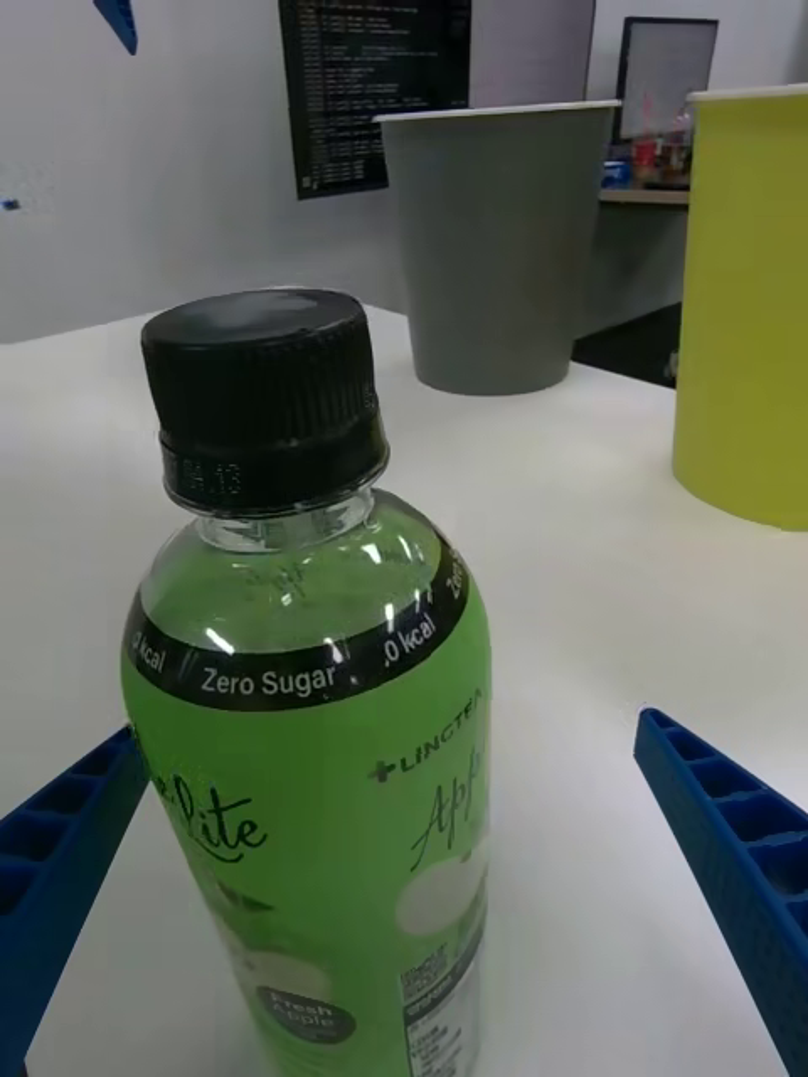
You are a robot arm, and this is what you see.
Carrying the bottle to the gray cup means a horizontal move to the right in the frame.
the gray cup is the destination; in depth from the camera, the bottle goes farther
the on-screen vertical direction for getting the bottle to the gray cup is up
